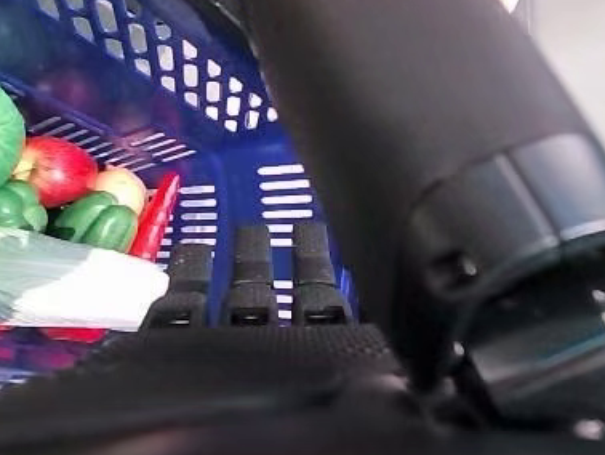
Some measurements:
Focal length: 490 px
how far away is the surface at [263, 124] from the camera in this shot About 0.457m.
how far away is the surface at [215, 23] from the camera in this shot About 0.334m.
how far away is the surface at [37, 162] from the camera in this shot About 0.431m.
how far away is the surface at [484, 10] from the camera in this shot About 0.062m.
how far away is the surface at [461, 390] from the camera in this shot About 0.063m.
